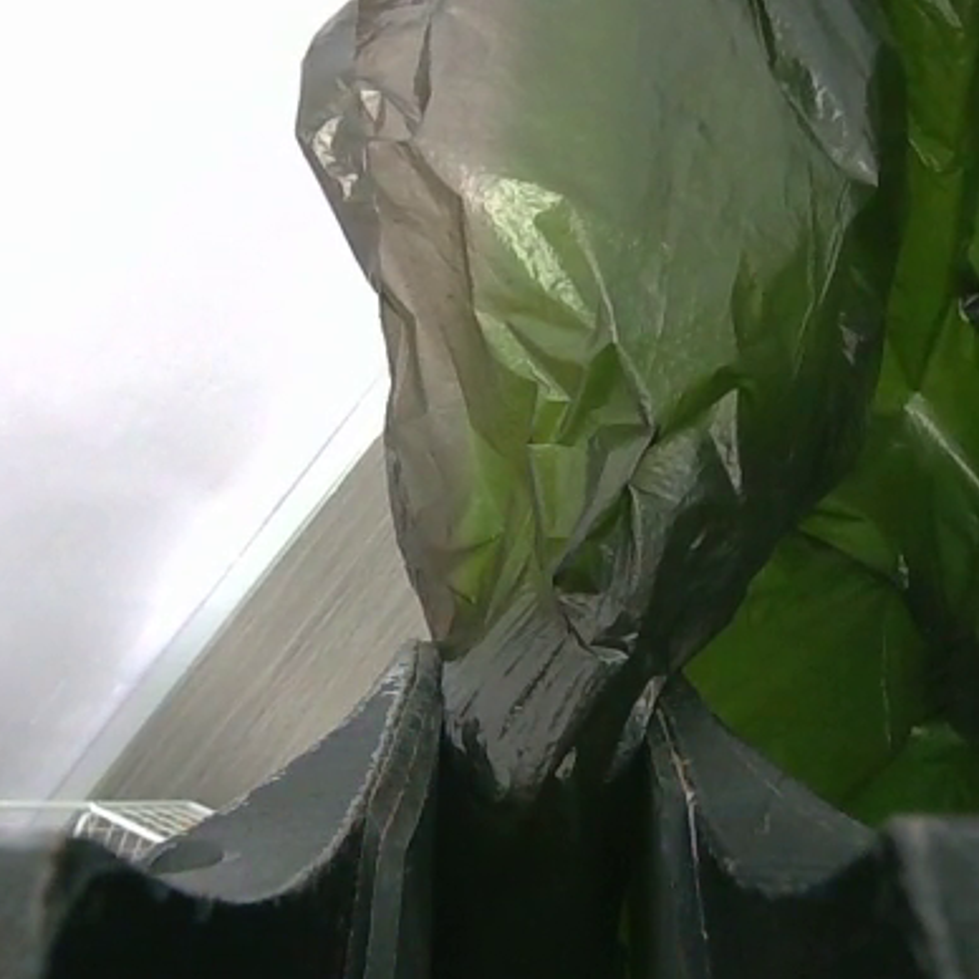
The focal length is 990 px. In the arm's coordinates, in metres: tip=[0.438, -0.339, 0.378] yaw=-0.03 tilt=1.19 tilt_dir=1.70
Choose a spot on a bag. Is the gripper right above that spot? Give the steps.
Bag: at (581, 309)
Going straight down, the gripper lands at: (535, 661)
Offset right in the image ≈ 0.024 m
Offset up in the image ≈ 0.029 m
Image right, in the arm's axes = (cos(yaw), sin(yaw)) = (cos(-0.03), sin(-0.03)) = (1.000, -0.030)
Image up, in the arm's axes = (-sin(yaw), cos(yaw)) = (0.030, 1.000)
Move = offset right × image right + offset up × image up = 0.024 × (1.000, -0.030) + 0.029 × (0.030, 1.000) = (0.025, 0.028) m
New position = tip + move = (0.438, -0.339) + (0.025, 0.028) = (0.463, -0.311) m
Distance to move = √(0.025² + 0.028²) = 0.038 m
Lined up (within 0.02 m)? 0.038 ≥ 0.02, so no
